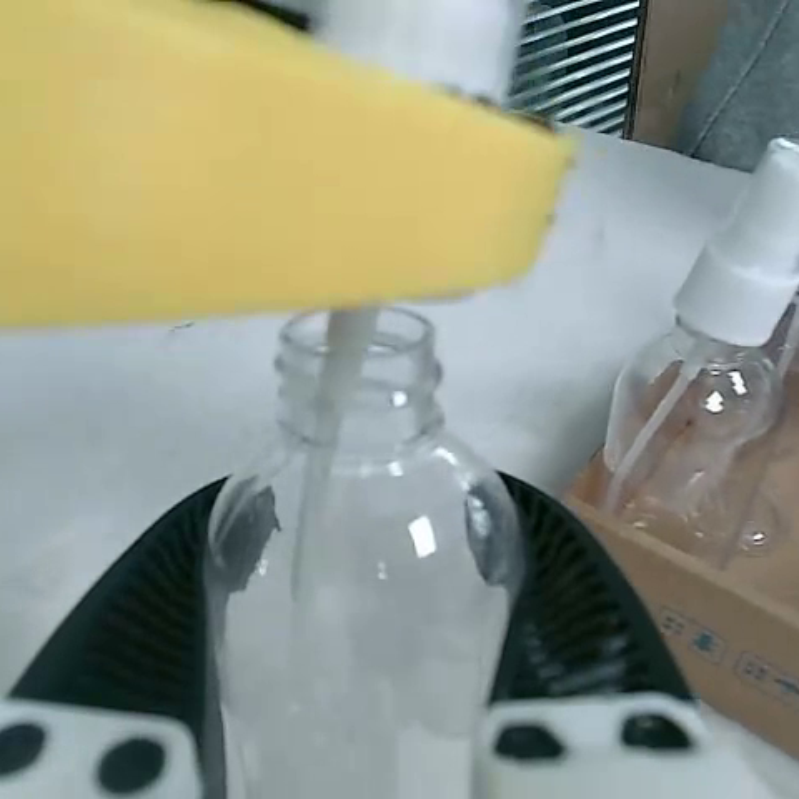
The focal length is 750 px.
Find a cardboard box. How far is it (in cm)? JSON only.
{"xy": [784, 640], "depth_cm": 19.9}
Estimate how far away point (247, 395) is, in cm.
37.9
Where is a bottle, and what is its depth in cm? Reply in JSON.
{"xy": [358, 611], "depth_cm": 10.5}
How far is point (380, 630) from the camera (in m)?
0.11
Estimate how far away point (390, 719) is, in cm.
11.0
